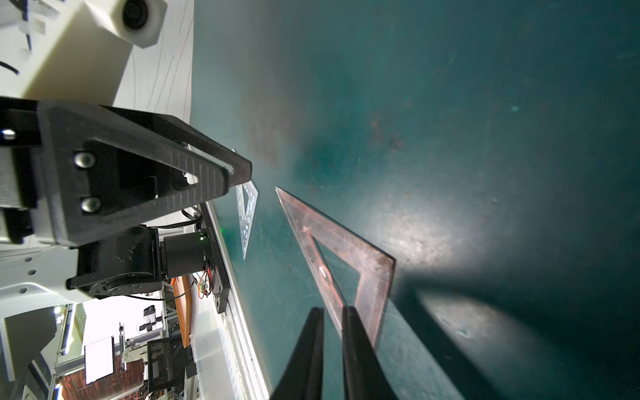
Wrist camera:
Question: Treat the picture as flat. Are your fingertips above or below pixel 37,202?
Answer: below

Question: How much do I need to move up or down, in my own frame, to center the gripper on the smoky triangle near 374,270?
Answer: 0.5 centimetres up

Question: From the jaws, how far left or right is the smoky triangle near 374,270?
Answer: 2.5 centimetres right

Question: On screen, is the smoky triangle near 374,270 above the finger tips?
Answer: yes

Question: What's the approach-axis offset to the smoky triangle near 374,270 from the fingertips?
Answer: 2.4 centimetres

